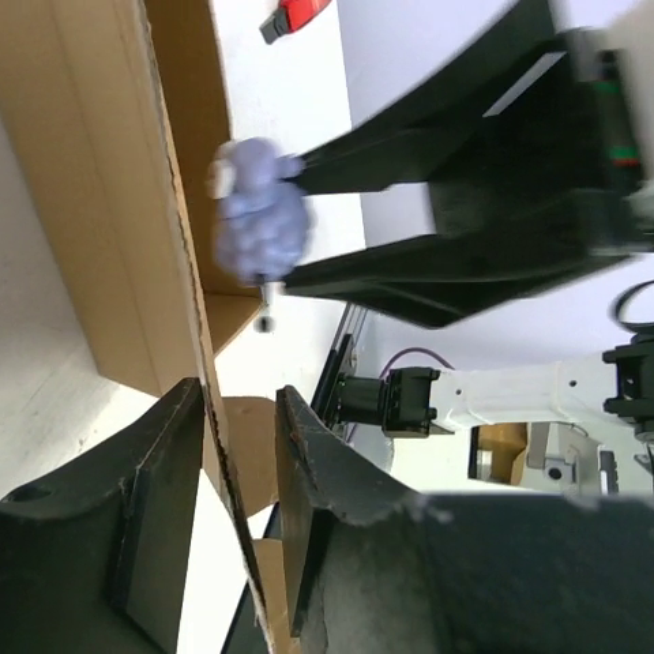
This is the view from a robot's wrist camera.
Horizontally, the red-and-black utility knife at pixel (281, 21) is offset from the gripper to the right.
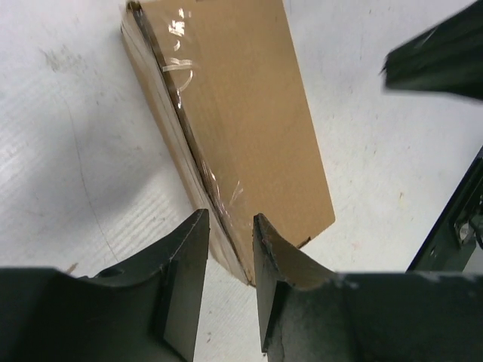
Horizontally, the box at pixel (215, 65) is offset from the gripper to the left.
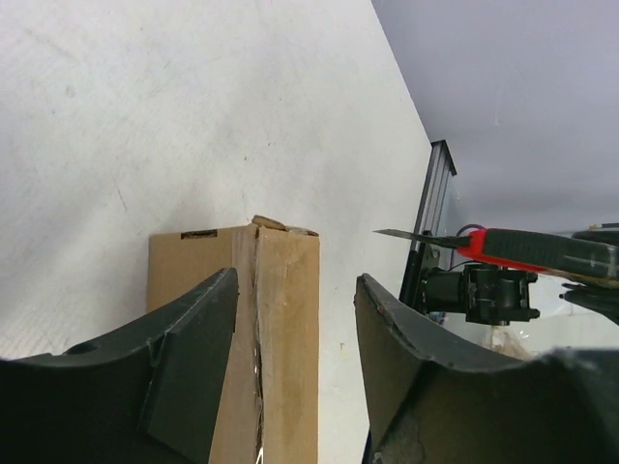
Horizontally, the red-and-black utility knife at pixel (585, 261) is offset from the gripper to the right.
